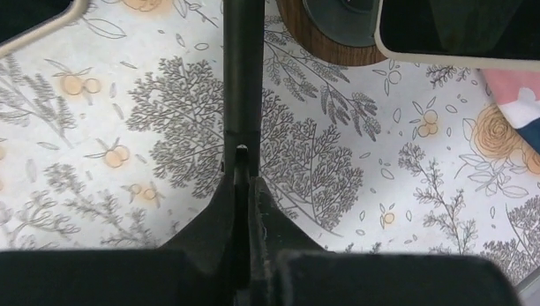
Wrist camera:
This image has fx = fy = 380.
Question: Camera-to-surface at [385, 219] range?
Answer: Estimated at 26.3 centimeters.

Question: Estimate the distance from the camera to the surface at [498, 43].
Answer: Looks like 12.0 centimeters.

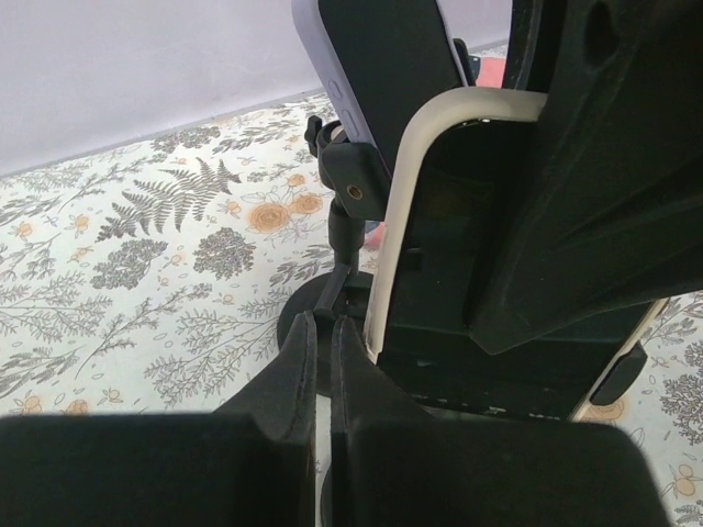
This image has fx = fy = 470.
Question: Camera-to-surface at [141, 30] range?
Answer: Estimated at 48.7 centimeters.

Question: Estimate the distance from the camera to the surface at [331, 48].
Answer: Looks like 16.2 centimeters.

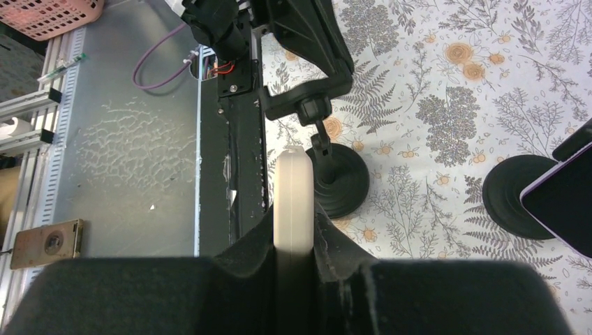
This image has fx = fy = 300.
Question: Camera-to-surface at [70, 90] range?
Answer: Estimated at 71.2 centimeters.

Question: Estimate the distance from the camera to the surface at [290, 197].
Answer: Looks like 8.8 centimeters.

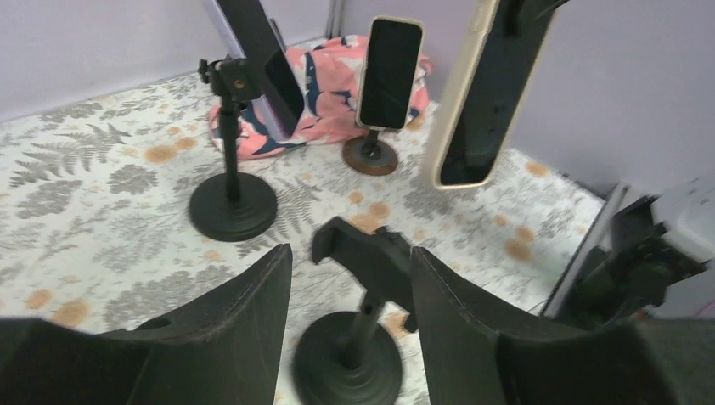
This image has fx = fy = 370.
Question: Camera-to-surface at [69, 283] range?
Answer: Estimated at 37.5 centimeters.

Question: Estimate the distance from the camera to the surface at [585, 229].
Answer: Looks like 56.7 centimeters.

